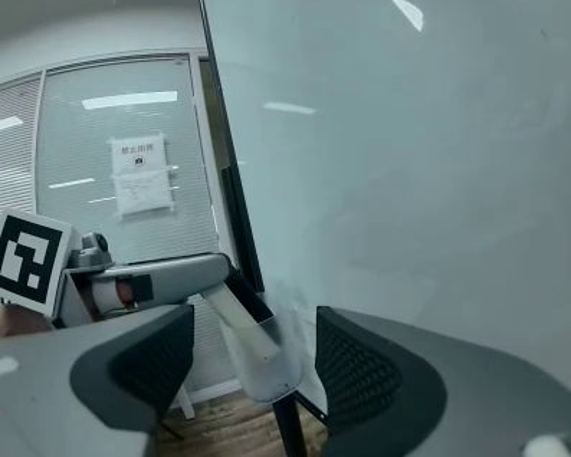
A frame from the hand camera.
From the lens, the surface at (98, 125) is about 92 centimeters away.
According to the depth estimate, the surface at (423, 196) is 10 centimeters from the camera.
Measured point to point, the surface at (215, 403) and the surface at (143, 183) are 140 centimeters apart.
